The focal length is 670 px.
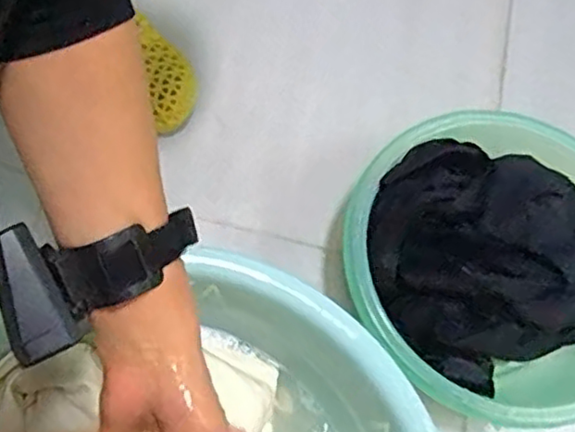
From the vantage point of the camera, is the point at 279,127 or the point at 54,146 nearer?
the point at 54,146

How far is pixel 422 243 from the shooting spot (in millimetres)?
529

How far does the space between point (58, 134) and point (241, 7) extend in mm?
435

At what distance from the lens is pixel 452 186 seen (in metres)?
0.537

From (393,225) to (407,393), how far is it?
0.135 metres

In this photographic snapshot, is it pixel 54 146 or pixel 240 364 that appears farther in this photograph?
pixel 240 364

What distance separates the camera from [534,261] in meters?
0.518

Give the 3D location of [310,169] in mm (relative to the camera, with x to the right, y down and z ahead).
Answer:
(19, -44, 645)

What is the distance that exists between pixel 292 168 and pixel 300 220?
54 mm

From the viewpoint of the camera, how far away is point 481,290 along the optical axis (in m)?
0.518

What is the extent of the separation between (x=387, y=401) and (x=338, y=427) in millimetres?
65

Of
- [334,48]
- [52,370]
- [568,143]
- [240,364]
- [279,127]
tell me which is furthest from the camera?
[334,48]

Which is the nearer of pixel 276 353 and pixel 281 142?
pixel 276 353

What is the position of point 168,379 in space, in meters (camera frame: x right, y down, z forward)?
(-0.065, 0.088, 0.352)

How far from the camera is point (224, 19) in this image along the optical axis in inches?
27.52

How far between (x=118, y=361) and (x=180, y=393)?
0.038 meters

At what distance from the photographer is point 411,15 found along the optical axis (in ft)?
2.487

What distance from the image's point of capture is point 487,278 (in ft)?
1.701

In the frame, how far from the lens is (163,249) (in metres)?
0.348

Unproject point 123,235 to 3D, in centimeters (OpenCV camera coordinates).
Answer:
(-8.6, 1.0, 33.9)

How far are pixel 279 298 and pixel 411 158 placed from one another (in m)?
0.162

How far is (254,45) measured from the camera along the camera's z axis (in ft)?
2.294

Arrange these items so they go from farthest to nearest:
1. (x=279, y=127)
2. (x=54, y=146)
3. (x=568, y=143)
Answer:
(x=279, y=127) → (x=568, y=143) → (x=54, y=146)
